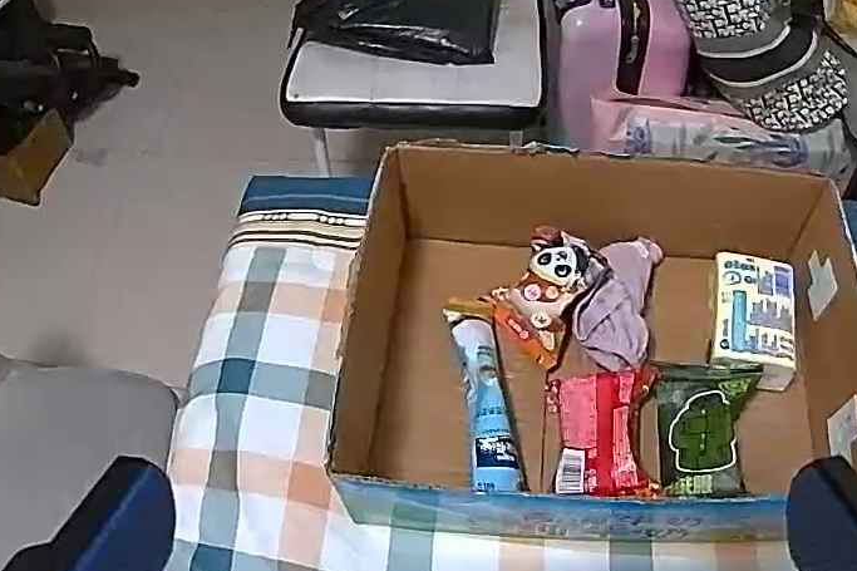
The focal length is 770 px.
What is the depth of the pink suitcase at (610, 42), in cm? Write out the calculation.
Physical size ≈ 22.9 cm
Edge pixels: (558, 46), (690, 38)
Size in the image = √((690 − 558)² + (46 − 38)²) = 132 px
Depth = focal length × physical size ÷ size in the image = 770 × 22.9 ÷ 132 = 133.6 cm
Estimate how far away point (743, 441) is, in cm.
53.1
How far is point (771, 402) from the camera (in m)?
0.548
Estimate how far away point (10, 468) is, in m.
0.824
